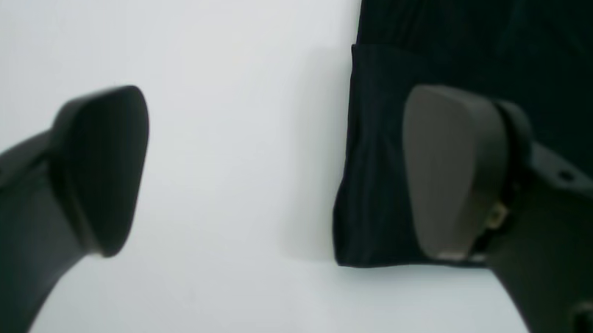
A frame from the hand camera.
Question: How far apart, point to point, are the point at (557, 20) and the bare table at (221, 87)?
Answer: roughly 0.273 meters

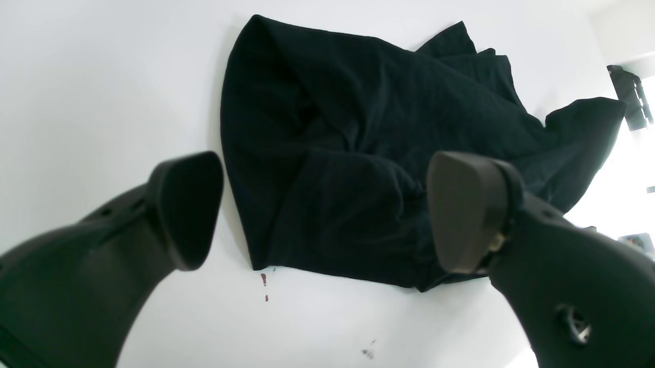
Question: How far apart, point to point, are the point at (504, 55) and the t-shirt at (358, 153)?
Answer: roughly 0.328 meters

